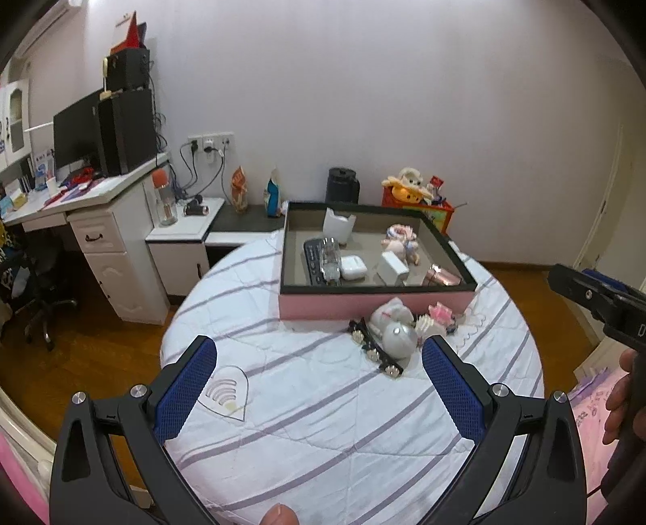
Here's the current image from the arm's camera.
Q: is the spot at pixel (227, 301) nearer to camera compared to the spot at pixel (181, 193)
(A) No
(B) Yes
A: (B)
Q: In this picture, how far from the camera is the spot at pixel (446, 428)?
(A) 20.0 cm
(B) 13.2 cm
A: (A)
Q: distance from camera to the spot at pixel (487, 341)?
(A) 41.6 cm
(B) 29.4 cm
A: (B)
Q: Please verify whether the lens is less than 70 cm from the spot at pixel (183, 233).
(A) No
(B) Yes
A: (A)
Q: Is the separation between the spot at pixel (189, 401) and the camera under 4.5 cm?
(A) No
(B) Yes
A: (A)
